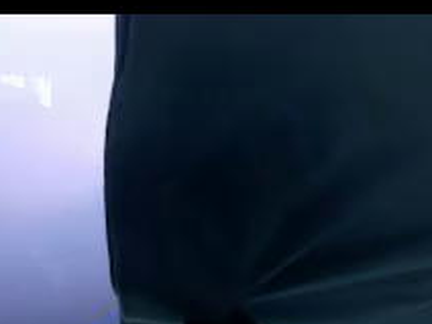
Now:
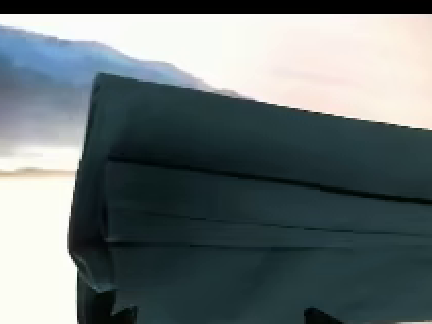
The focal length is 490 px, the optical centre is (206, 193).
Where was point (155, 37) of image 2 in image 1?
out of view
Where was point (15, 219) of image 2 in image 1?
[53, 182]
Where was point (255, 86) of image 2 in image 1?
out of view
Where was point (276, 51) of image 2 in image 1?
out of view
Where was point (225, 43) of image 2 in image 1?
out of view
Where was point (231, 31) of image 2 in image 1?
out of view
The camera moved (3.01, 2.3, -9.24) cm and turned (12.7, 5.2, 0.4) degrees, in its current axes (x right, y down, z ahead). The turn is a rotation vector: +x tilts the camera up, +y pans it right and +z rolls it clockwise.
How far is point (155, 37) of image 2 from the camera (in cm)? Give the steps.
In image 1: out of view, so can't triangulate
Depth ~ 27.6 cm
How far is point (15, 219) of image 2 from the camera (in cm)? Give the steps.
In image 1: (53, 182)
Lens distortion: small
With the camera's turn undone = (53, 182) rotated by (-12.7, -5.2, -0.4) degrees = (-1, 295)
Parallax in y = 295 - 219 = 76 px
Pixels from centre = 295 - 193 = 102 px
Depth = (focal length * move down - pixels from centre * move ahead) / parallax = (490 * 2.3 - 102 * (-9.24)) / 76 = (1127 - (-942.48)) / 76 = 2069.48 / 76 = 27.2 cm
